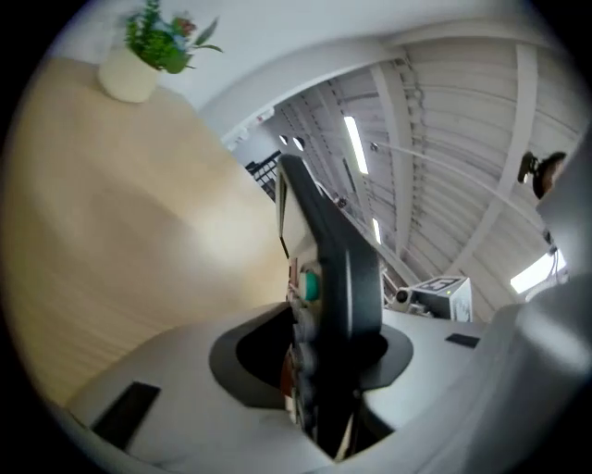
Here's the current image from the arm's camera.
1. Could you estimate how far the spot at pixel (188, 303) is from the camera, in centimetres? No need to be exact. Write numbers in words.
Ten centimetres
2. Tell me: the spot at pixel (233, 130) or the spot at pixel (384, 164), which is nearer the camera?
The spot at pixel (233, 130)
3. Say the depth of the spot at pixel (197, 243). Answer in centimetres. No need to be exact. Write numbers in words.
Sixteen centimetres
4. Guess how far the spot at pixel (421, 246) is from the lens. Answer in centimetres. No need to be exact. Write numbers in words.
Three hundred fifteen centimetres
